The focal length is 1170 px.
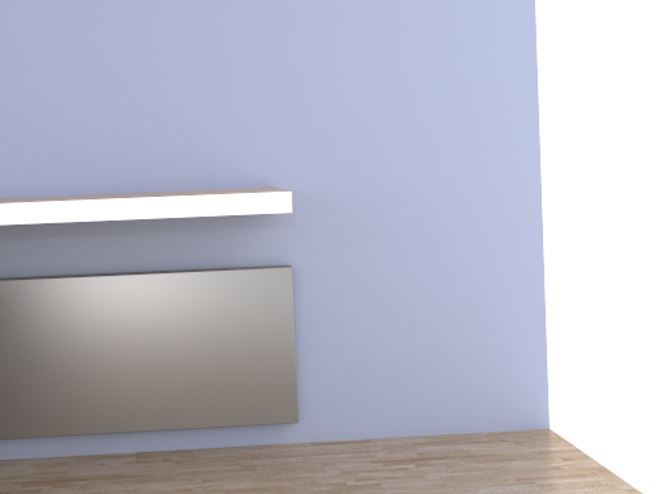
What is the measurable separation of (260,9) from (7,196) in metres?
1.01

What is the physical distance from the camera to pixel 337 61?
12.5ft

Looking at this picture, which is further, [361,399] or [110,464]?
[361,399]

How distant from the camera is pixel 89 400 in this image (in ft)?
12.1

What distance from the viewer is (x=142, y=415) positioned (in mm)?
3718

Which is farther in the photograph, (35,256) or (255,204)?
(35,256)

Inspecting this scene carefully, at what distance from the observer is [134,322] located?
3.69 metres

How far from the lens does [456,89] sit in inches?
152

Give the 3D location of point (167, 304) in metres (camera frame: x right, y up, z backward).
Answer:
(-0.51, -0.18, -3.70)

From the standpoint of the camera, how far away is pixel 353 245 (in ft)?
12.7

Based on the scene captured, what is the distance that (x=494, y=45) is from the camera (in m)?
3.87

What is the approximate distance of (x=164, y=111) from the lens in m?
3.73

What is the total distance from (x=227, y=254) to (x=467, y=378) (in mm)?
894

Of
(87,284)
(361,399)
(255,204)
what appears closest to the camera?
(255,204)

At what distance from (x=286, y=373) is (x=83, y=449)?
2.30 ft

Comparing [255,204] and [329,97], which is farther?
[329,97]

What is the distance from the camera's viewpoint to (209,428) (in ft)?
12.6

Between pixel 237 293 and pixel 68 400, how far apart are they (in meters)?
0.63

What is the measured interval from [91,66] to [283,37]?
2.05ft

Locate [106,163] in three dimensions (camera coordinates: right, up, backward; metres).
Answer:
(-0.71, 0.27, -3.72)

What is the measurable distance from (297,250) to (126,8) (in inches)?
37.8

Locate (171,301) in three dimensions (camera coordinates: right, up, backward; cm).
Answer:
(-50, -17, -370)

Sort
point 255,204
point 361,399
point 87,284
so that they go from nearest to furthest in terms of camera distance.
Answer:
point 255,204
point 87,284
point 361,399
